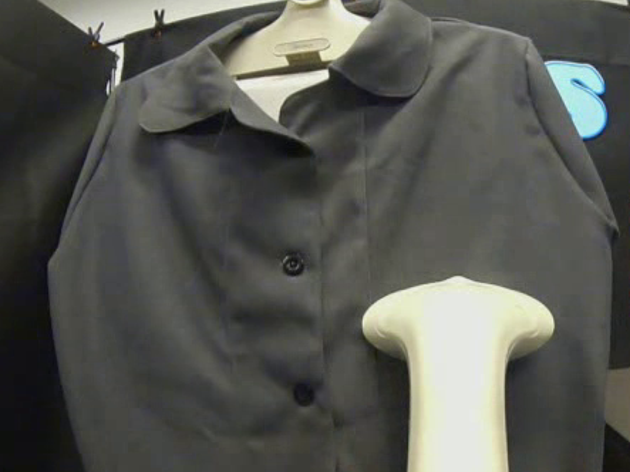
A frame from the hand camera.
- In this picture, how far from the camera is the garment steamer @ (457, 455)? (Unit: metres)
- 0.116 metres
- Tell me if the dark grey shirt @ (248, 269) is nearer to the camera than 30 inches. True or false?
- true
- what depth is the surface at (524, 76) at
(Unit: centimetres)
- 36.6 centimetres
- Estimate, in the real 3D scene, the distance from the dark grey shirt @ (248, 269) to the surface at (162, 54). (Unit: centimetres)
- 125.7 centimetres
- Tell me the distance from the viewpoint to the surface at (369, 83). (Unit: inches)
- 14.0 inches
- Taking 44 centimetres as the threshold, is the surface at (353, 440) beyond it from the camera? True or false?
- false
